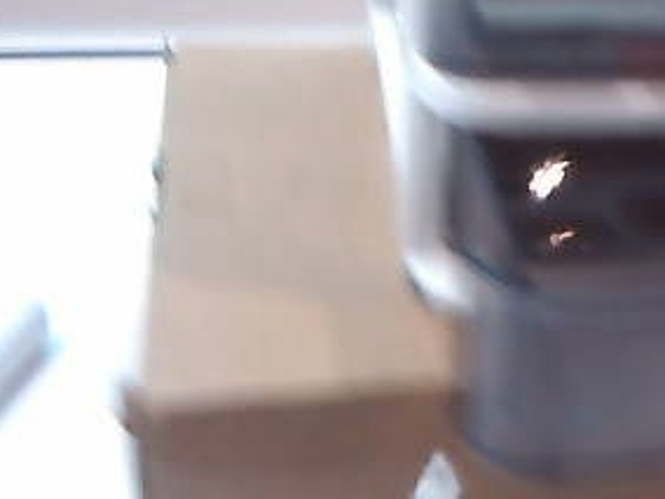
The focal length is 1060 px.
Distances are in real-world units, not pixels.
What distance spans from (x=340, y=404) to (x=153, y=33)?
0.419 m

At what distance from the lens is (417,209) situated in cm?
23.4

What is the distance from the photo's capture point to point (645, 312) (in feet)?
0.702

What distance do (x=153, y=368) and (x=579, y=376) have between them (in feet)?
0.294

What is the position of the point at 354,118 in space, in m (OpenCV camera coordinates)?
(0.006, -0.040, 0.328)

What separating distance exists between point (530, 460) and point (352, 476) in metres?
0.041

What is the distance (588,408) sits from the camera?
8.89 inches

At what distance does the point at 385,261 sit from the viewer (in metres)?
0.265

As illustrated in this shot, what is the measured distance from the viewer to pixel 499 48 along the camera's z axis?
212 mm

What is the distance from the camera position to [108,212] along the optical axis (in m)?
0.455

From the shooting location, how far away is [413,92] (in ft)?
0.712

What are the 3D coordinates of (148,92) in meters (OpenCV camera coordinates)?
(-0.091, -0.079, 0.549)

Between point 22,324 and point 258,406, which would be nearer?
point 258,406

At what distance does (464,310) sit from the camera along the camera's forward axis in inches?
8.92

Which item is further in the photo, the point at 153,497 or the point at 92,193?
the point at 92,193

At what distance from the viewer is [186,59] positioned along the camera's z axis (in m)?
0.361

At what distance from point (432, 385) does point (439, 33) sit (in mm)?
76

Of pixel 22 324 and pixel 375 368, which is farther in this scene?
pixel 22 324

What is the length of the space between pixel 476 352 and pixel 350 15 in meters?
0.441

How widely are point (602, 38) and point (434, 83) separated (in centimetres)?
3.8

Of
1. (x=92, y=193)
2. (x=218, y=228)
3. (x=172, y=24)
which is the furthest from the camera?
(x=172, y=24)

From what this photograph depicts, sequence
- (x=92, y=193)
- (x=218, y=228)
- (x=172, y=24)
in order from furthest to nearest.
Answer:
(x=172, y=24) → (x=92, y=193) → (x=218, y=228)

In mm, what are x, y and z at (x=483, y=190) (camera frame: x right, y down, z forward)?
(32, -12, 227)
